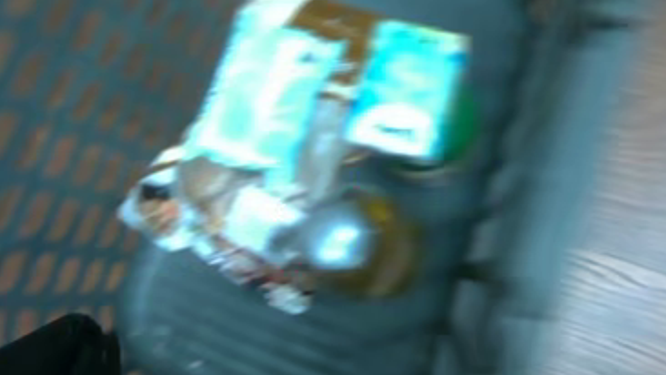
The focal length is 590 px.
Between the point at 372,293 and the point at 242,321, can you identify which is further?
the point at 242,321

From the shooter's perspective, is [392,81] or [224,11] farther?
[224,11]

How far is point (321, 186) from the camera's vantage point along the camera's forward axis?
420 millimetres

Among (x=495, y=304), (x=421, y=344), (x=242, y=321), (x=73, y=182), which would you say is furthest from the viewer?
(x=242, y=321)

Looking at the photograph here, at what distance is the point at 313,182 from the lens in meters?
0.417

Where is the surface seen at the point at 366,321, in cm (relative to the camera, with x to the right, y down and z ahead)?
(2.4, 9.2, 41.8)

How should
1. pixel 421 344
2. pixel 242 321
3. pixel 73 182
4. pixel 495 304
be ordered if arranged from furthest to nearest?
pixel 242 321, pixel 421 344, pixel 73 182, pixel 495 304

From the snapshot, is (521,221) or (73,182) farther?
(73,182)

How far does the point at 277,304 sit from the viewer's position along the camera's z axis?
1.391ft

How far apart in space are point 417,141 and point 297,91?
0.406 feet

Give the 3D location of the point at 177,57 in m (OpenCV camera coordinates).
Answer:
(-0.109, -0.093, 0.424)

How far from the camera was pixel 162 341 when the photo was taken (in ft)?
1.483

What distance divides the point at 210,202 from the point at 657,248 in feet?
1.044

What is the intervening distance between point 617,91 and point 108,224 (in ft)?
1.148

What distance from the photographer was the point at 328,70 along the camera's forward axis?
425mm

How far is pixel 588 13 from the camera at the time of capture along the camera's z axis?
0.171m

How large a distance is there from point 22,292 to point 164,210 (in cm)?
10.2

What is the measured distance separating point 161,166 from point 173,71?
69mm

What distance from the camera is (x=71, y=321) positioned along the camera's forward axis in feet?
0.307

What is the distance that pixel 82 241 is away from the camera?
1.324ft

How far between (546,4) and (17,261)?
342 mm

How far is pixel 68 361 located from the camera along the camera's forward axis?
9.0 centimetres

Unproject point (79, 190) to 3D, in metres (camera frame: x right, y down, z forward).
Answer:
(-0.157, 0.001, 0.386)
